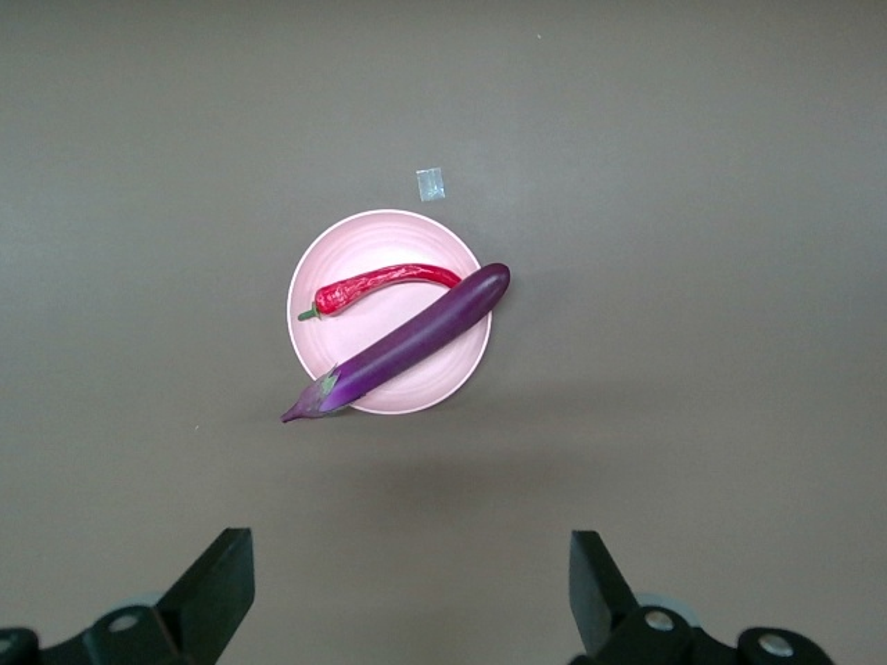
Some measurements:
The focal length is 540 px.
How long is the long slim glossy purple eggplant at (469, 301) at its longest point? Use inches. Looks like 9.4 inches.
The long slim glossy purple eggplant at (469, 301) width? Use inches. 1.4 inches, roughly.
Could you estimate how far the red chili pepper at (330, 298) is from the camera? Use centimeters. It's roughly 52.1 centimeters from the lens.
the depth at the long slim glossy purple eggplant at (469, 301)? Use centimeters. I'd estimate 49.1 centimeters.
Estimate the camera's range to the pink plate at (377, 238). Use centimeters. Close to 52.4 centimeters.
